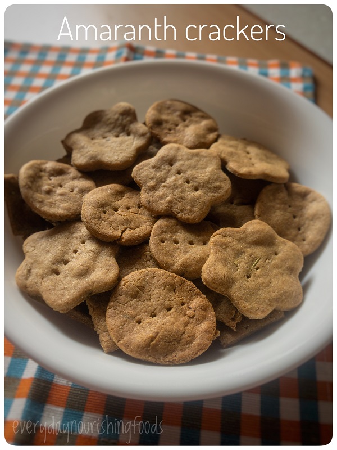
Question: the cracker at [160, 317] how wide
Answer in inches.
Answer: Around 2.0 in.

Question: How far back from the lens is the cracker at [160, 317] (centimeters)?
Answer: Around 29.2 cm.

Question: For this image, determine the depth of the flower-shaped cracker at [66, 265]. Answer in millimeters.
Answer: Around 309 mm.

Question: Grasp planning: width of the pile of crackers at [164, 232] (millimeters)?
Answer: Around 155 mm.

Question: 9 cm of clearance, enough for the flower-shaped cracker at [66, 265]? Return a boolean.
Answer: True

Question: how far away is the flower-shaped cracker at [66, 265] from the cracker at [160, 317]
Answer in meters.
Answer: Around 0.055 m.

